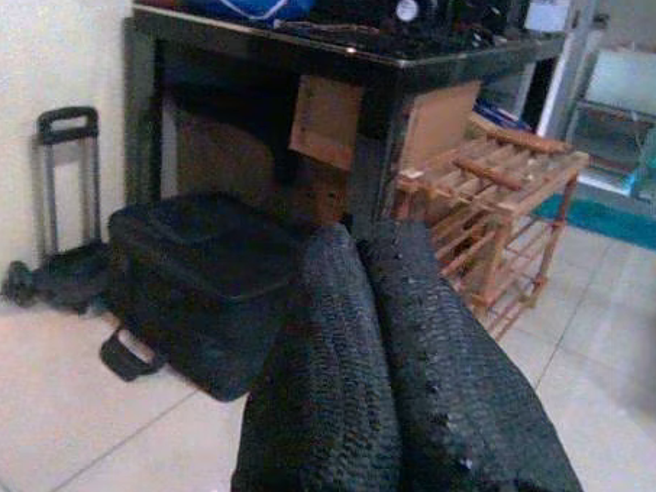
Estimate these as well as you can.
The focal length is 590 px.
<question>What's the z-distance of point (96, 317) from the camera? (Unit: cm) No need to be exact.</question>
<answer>Somewhere near 125 cm.</answer>
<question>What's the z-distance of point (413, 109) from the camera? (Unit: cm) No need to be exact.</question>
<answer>Somewhere near 112 cm.</answer>
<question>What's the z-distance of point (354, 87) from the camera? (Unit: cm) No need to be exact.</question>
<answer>Somewhere near 112 cm.</answer>
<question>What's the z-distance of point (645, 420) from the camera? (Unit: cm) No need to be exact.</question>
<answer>Somewhere near 122 cm.</answer>
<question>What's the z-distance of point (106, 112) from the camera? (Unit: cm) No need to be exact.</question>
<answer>Somewhere near 133 cm.</answer>
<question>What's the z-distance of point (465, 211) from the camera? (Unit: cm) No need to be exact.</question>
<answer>Somewhere near 139 cm.</answer>
